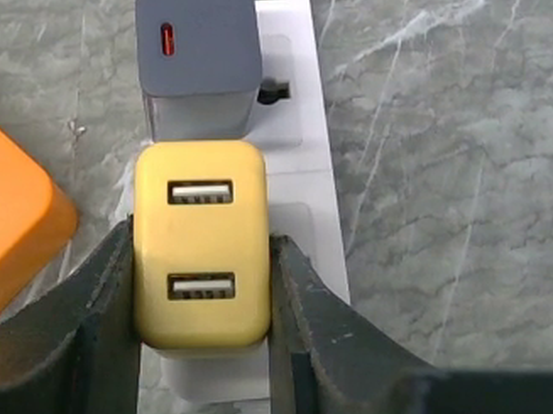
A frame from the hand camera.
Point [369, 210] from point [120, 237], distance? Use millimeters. 98
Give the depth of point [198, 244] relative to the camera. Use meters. 0.124
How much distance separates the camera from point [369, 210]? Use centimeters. 20.9
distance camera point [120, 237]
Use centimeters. 13.1
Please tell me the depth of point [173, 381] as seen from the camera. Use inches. 6.9
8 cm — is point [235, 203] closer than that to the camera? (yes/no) no
